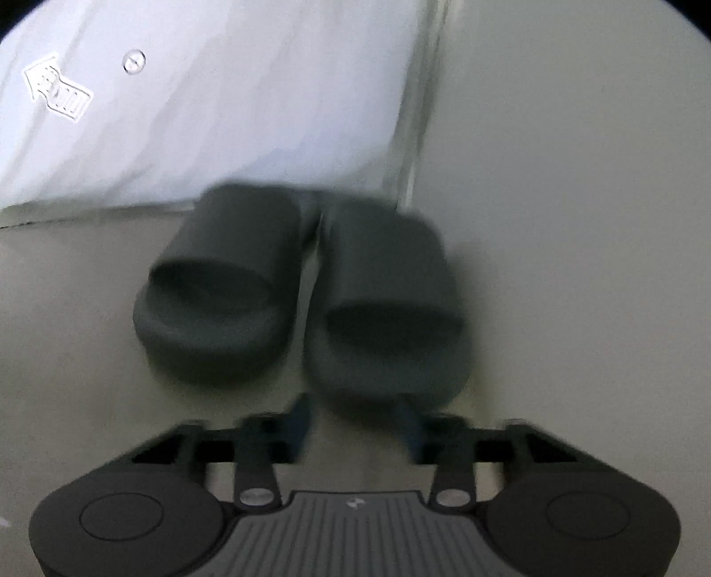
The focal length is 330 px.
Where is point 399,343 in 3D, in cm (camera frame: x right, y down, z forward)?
(2.4, 1.5, 20.3)

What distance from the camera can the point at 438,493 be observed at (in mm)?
57

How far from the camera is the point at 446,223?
11.71 inches

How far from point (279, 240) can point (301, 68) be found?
0.200 meters

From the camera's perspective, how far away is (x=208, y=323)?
0.187 metres

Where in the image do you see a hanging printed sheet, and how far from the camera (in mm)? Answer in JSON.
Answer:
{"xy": [222, 111], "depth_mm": 273}

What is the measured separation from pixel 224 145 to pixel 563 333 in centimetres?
35.5

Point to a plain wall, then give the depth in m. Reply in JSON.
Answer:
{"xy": [578, 178], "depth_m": 0.147}

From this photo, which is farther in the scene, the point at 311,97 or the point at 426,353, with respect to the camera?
the point at 311,97

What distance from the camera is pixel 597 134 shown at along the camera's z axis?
0.411ft

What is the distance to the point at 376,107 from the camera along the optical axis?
0.295 metres

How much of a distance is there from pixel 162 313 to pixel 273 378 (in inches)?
3.31

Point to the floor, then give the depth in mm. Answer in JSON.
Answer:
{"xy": [80, 311], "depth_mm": 209}

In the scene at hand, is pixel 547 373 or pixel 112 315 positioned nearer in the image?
pixel 547 373

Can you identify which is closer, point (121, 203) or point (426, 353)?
point (426, 353)

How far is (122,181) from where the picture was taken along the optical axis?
295 mm

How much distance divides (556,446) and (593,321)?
110 mm

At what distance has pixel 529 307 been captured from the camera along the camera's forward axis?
19.6cm

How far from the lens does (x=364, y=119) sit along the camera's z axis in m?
0.303

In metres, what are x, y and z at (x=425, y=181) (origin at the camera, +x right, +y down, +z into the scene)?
(0.070, -0.149, 0.333)
